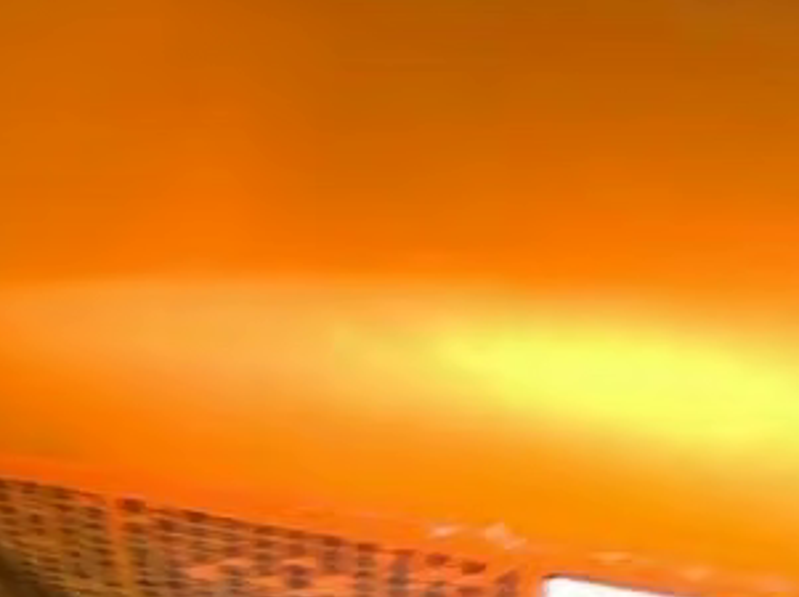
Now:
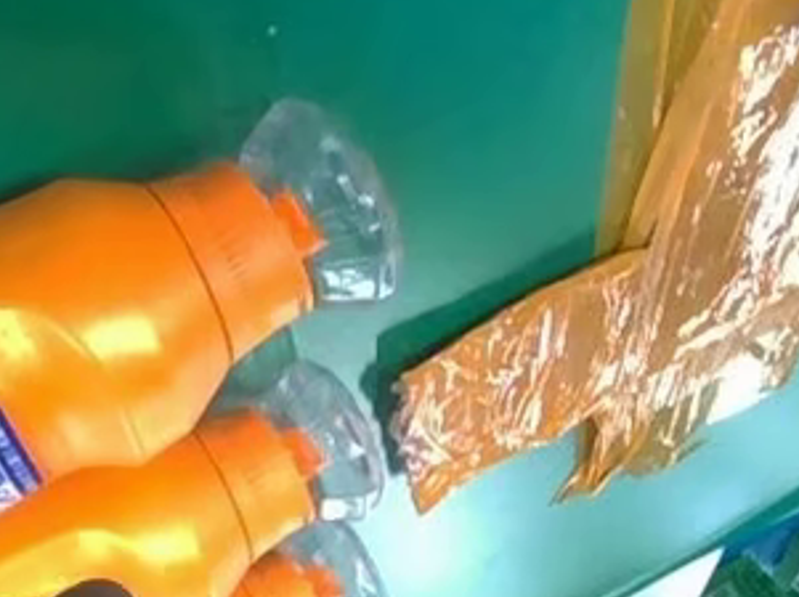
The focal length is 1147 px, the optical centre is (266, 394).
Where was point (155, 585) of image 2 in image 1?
out of view
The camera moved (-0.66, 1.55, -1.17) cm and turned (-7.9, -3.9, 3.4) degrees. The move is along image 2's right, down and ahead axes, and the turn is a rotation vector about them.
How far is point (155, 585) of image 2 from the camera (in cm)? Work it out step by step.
Match in image 1: out of view, so can't triangulate
Estimated depth ≈ 39.3 cm
